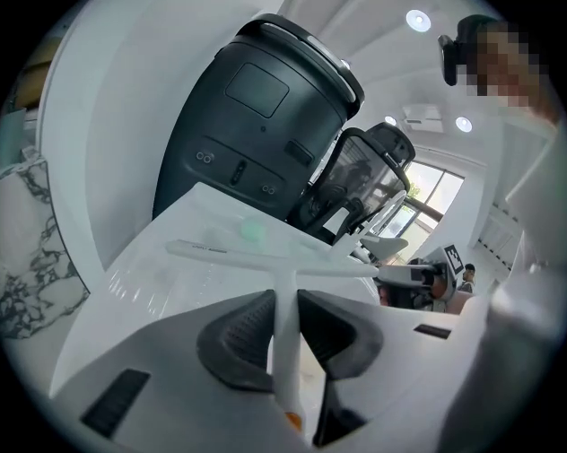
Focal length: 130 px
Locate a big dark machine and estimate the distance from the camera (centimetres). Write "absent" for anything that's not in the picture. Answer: <256, 114>, 31 cm
